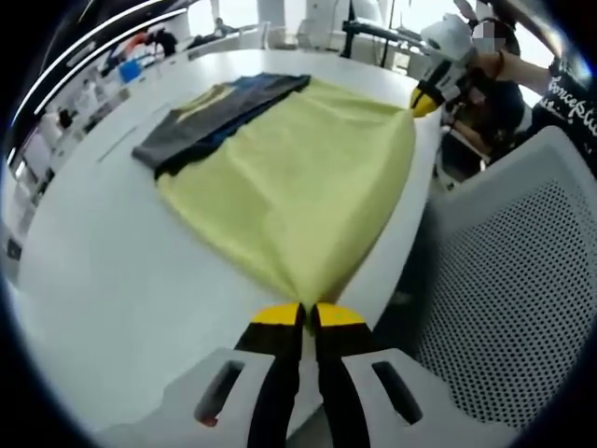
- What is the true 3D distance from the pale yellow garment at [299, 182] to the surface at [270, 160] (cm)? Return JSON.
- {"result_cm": 4.5}
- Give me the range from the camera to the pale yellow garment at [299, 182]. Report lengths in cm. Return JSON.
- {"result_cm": 18.1}
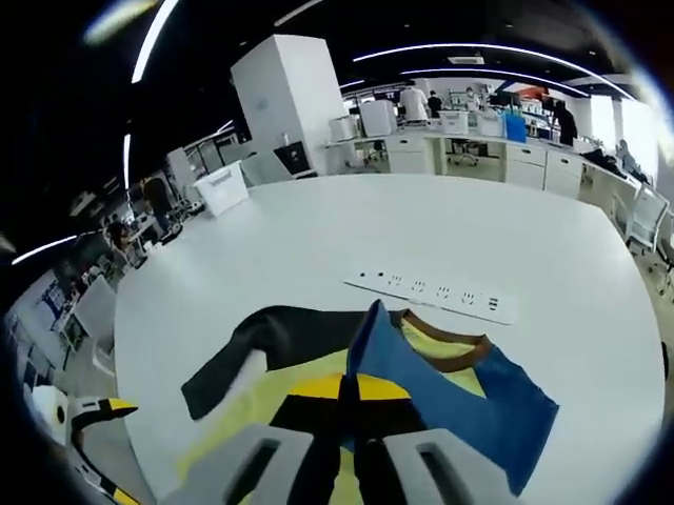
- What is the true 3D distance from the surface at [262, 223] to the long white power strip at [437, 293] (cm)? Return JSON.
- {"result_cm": 63.0}
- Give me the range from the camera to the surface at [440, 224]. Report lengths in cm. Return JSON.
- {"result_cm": 47.1}
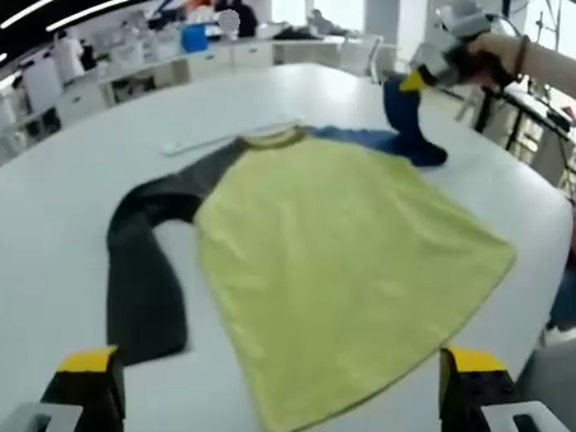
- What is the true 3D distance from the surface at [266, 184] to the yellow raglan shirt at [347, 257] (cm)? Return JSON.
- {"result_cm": 15.5}
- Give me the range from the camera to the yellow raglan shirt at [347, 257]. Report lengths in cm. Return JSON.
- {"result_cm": 27.5}
